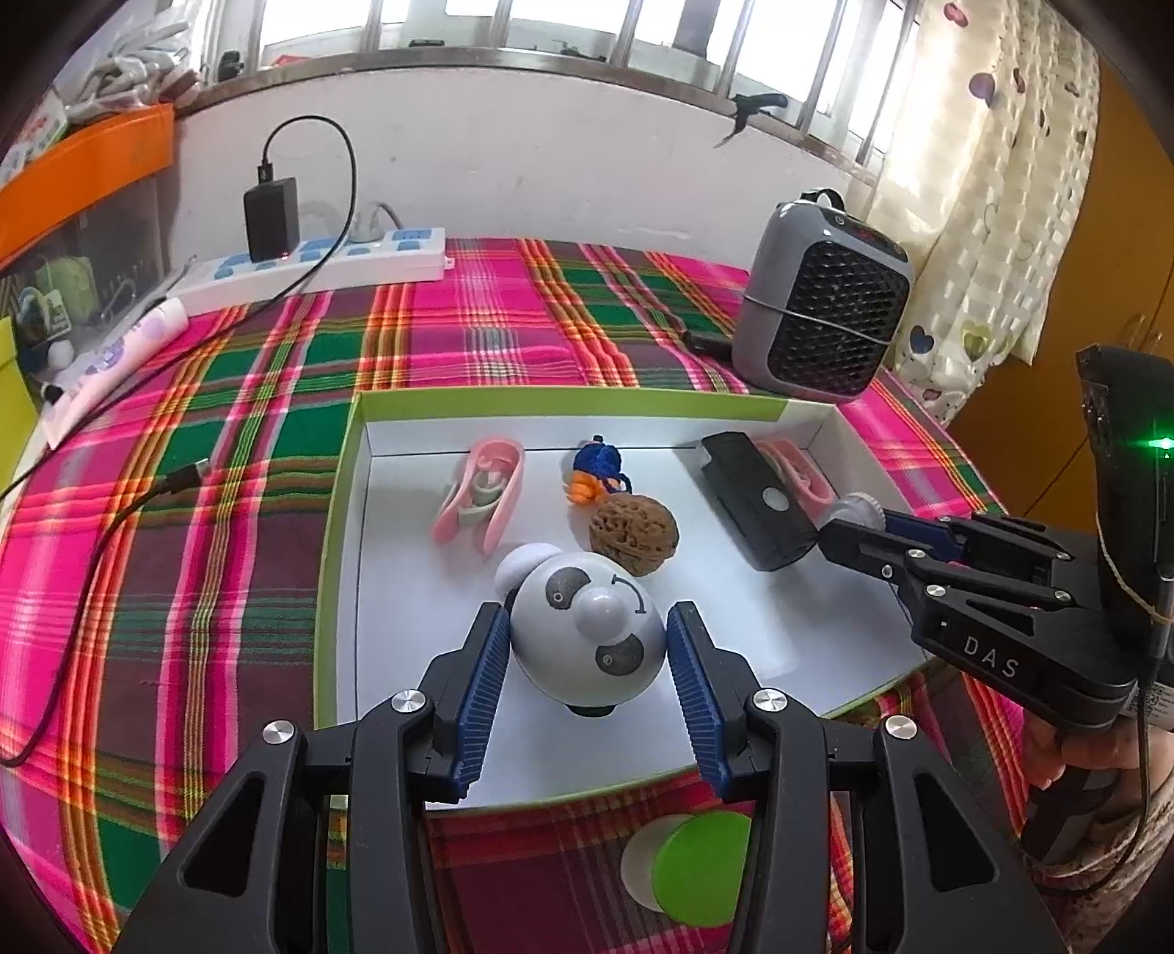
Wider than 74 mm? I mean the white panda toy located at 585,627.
nope
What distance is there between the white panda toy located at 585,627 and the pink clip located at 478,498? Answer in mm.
The distance from the white panda toy located at 585,627 to the pink clip located at 478,498 is 72 mm.
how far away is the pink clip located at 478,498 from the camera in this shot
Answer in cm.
The pink clip located at 478,498 has a depth from the camera of 16.1 cm.
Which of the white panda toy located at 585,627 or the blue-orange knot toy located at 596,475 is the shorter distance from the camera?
From the camera's viewpoint, the closer of the white panda toy located at 585,627 and the blue-orange knot toy located at 596,475 is the white panda toy.
